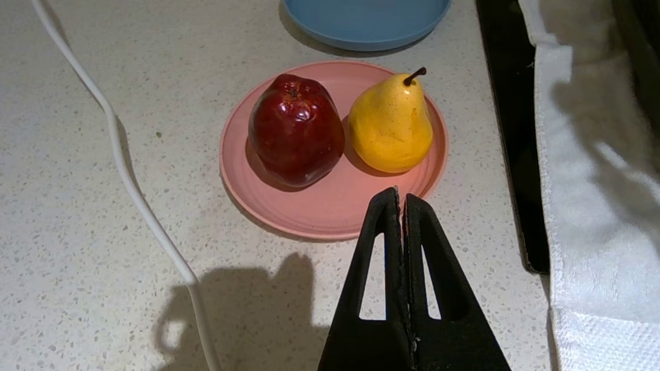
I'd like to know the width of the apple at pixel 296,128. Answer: 7.2 centimetres
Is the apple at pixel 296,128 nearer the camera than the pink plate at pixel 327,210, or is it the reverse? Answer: the apple
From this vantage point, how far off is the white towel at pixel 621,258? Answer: 29.8 centimetres
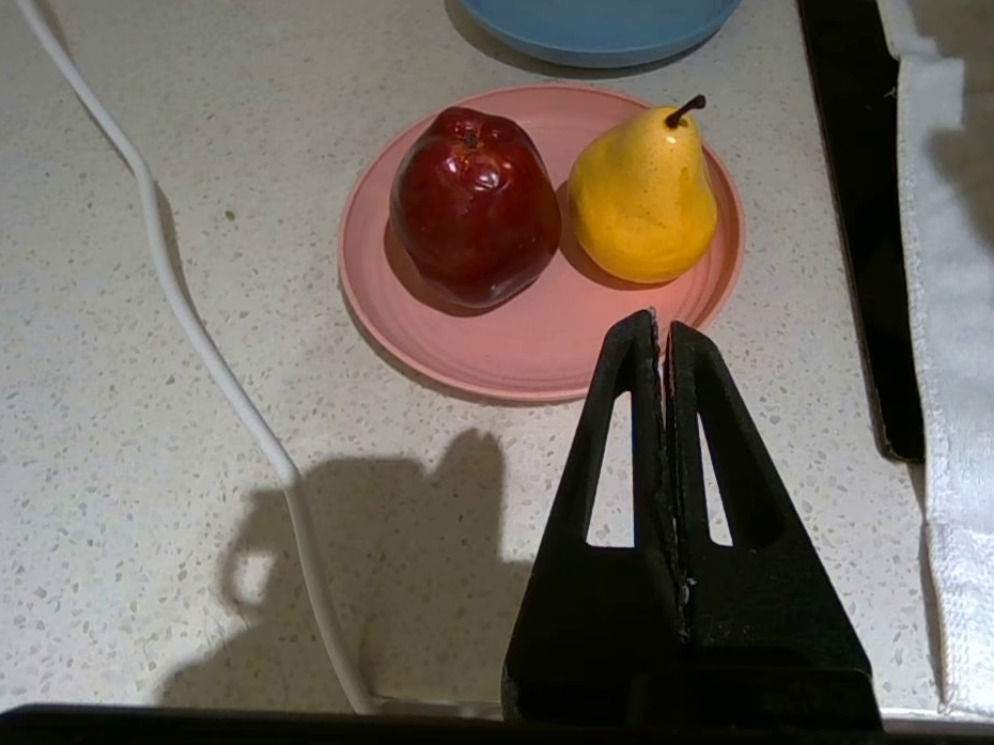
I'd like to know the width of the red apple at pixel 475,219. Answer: 7.2 centimetres
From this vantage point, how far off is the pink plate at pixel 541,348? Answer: 31.7 centimetres
